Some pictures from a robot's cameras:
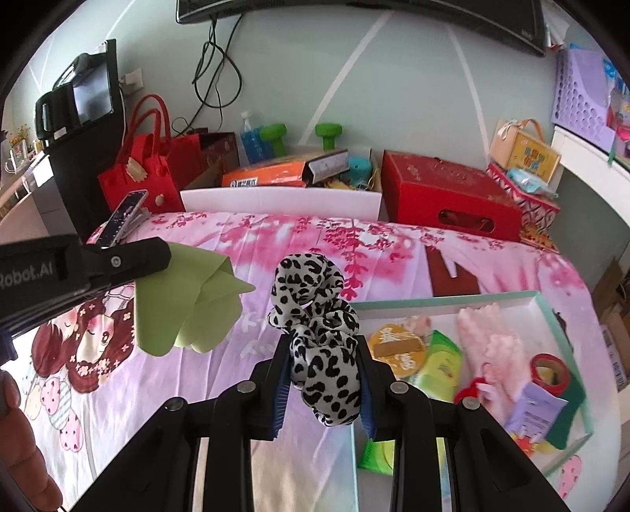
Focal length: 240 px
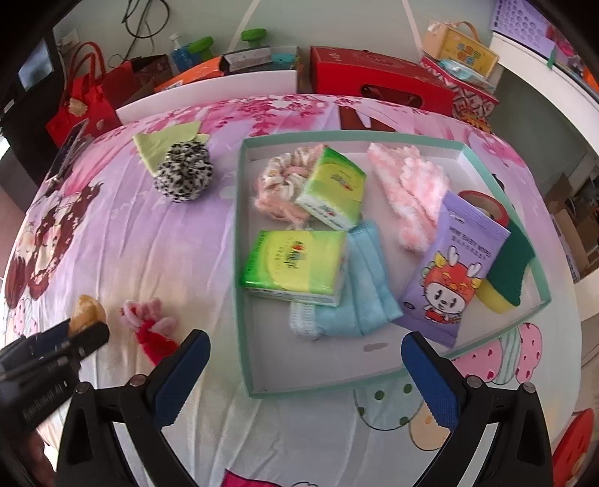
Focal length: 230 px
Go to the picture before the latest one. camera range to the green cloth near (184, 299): 5 inches
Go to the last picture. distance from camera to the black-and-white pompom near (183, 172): 7 inches
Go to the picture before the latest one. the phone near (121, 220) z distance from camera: 14 inches
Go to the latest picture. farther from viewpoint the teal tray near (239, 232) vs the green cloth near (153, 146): The green cloth
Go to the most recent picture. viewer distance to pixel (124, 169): 9 inches
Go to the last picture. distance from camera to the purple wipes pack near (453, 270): 5 inches
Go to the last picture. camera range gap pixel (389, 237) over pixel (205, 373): 2 inches
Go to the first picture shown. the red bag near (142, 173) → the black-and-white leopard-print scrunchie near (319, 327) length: 23 inches
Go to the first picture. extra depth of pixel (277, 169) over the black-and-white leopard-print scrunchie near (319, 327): 12 inches
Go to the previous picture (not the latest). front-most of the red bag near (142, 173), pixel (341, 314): Pixel (341, 314)
